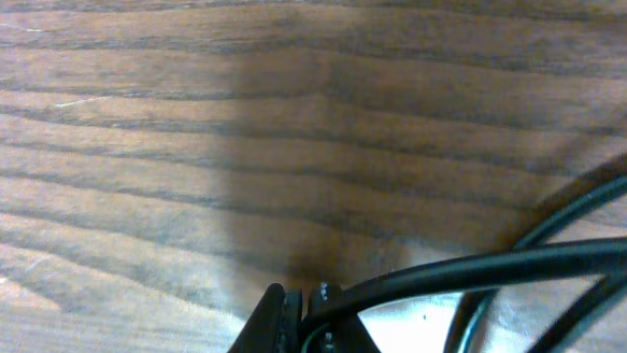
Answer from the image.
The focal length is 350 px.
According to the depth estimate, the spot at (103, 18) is 9.5 centimeters from the camera.
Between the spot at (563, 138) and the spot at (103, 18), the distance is 12.1 centimeters.
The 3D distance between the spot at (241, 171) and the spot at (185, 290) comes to 4.2 centimeters.
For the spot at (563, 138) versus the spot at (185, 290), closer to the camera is the spot at (563, 138).
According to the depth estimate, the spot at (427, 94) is 8.4 centimeters from the camera.
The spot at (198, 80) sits 9.3 centimeters from the camera.
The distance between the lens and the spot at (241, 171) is 9.6 centimeters.
